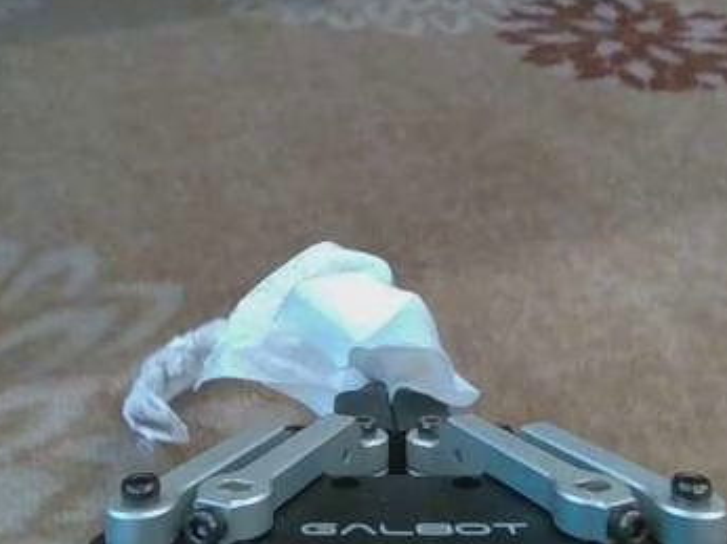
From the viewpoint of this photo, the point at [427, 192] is 18 in away.
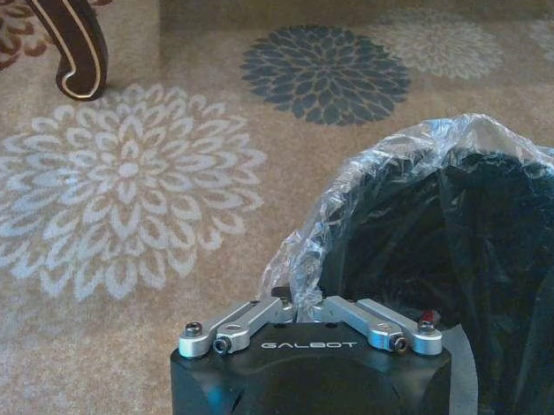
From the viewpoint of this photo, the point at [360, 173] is 8 in away.
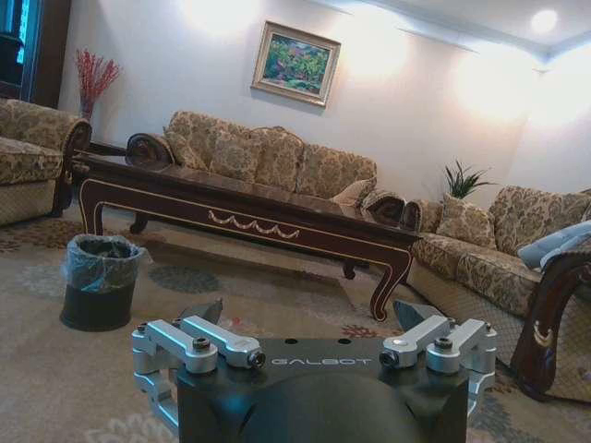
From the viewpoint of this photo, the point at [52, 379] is 38 in away.
